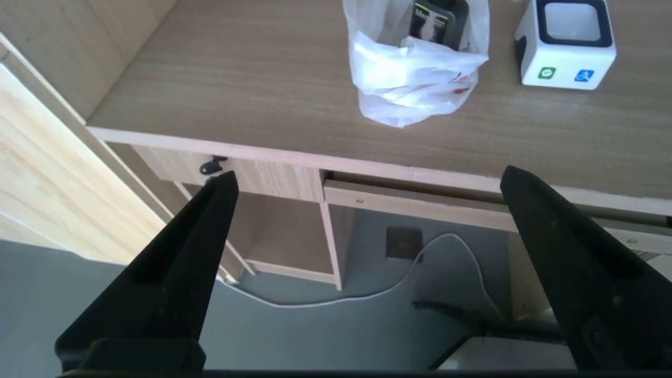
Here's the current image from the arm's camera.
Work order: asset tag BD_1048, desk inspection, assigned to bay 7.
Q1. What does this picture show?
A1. A wooden desk seen from above, with a white plastic bag and a small white device on top, and a cable running across the grey floor beneath it between two dark gripper fingers.

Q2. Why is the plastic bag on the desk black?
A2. It isn't black; it's white.

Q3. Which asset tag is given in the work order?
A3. The asset tag is BD_1048.

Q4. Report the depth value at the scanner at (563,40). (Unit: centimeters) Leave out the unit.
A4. 38.2

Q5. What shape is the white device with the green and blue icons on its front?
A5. It is roughly a cube.

